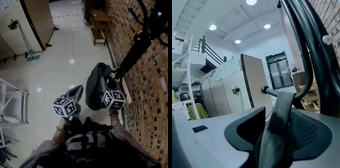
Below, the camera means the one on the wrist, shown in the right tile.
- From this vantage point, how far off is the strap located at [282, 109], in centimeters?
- 10.7 centimeters
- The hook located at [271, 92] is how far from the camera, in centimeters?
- 14.5 centimeters
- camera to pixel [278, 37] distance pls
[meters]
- 4.681 meters
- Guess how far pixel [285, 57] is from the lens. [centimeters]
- 476.1 centimeters
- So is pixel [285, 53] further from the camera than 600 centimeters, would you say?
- no
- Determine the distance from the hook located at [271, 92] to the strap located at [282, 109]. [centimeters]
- 4.7 centimeters
